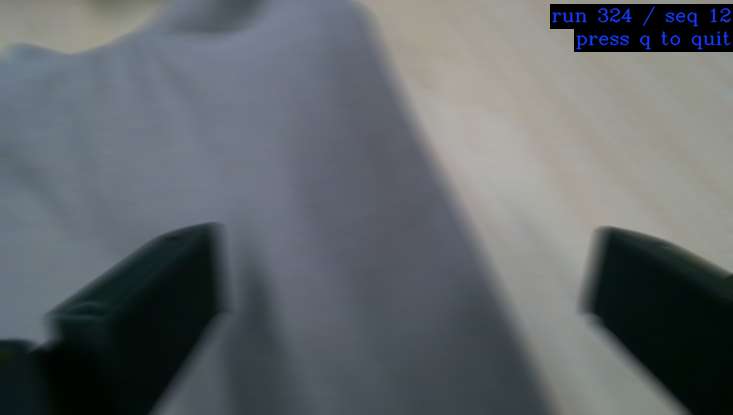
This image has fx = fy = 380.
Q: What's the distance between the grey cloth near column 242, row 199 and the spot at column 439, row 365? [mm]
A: Around 77 millimeters, point to point.
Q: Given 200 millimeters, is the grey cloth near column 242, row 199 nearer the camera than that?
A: yes
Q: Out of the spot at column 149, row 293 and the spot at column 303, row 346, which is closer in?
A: The spot at column 149, row 293, by the look of it.
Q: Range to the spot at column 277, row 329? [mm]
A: It's about 104 millimeters away.
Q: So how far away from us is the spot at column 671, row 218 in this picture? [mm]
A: Looks like 155 millimeters.
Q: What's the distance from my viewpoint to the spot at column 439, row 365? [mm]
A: Close to 108 millimeters.
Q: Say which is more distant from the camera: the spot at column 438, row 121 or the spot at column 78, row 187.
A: That's the spot at column 438, row 121.
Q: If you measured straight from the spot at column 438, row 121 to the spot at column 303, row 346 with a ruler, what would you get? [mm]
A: Roughly 118 millimeters.
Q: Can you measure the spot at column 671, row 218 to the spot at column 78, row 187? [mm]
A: Around 229 millimeters, point to point.
